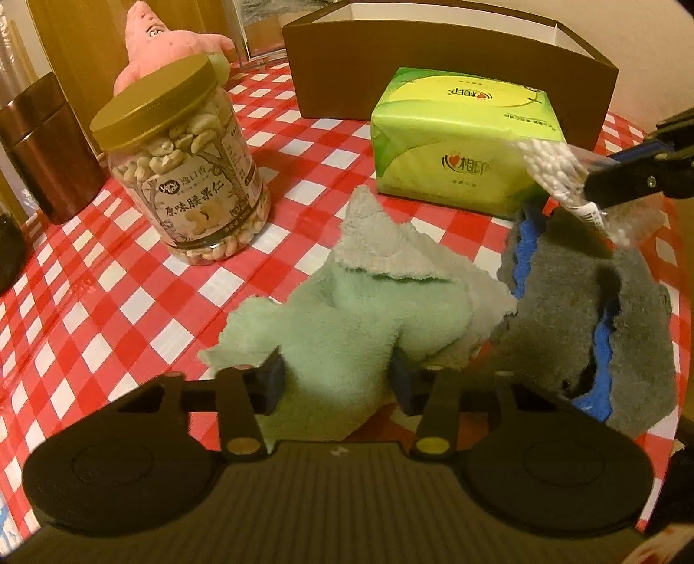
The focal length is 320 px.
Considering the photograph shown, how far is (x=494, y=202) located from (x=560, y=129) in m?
0.076

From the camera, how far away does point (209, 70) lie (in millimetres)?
163

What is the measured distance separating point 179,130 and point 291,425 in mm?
171

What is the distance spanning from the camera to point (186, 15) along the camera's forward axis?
0.419 metres

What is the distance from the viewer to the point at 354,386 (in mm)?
134

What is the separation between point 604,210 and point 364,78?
0.861 feet

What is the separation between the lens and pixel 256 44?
468 mm

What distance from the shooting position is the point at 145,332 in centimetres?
20.9

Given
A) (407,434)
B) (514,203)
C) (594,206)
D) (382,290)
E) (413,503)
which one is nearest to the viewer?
(413,503)

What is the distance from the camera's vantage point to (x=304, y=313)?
6.48 inches

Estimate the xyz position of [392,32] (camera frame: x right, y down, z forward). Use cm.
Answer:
(5.0, -22.5, 23.7)

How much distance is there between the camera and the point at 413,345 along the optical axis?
6.33 inches

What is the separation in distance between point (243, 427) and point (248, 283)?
16.7cm

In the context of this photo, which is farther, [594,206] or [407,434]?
[407,434]

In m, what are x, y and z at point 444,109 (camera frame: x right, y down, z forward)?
(0.069, -0.107, 0.183)

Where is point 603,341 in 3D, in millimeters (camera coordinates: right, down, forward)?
(134, 34, 120)

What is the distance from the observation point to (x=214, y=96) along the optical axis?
0.174 metres

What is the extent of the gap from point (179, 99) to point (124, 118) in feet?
0.111

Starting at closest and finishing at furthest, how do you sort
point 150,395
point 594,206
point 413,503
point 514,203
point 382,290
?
point 413,503 < point 150,395 < point 594,206 < point 382,290 < point 514,203

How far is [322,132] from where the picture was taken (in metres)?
0.329

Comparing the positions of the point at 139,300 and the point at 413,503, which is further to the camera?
the point at 139,300

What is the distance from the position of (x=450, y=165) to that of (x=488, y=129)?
40mm

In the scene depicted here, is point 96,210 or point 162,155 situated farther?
point 96,210
